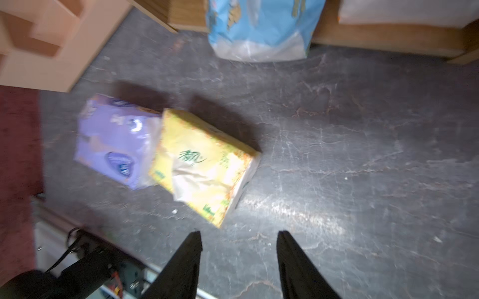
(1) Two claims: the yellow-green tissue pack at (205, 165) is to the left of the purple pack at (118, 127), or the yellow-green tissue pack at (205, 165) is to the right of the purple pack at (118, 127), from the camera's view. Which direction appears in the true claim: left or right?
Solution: Right.
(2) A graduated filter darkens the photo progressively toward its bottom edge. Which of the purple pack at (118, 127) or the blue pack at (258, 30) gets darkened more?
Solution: The purple pack.
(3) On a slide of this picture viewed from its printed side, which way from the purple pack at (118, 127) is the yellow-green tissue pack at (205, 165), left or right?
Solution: Right.
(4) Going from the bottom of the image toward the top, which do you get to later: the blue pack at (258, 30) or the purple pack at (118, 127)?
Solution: The blue pack.
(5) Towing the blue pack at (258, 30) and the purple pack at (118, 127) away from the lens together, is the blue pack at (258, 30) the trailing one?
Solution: Yes.
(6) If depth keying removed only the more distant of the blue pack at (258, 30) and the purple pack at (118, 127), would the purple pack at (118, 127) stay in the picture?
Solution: No.
